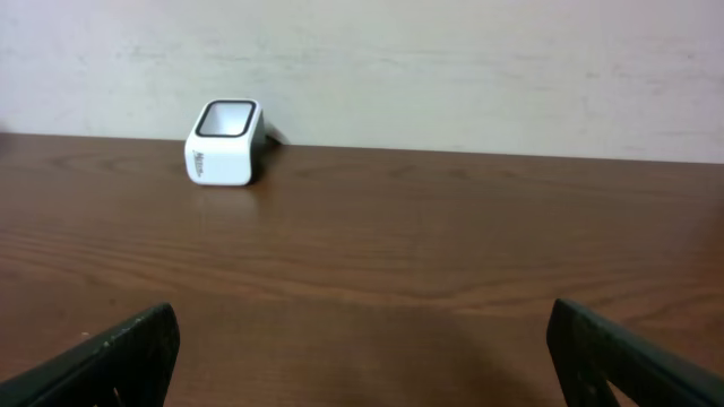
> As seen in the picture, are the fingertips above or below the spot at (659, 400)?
above
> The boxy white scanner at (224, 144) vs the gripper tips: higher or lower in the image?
higher
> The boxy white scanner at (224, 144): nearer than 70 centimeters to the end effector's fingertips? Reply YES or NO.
YES
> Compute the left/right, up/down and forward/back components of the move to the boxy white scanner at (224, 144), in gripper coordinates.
17.3 centimeters left, 5.6 centimeters down, 38.4 centimeters forward
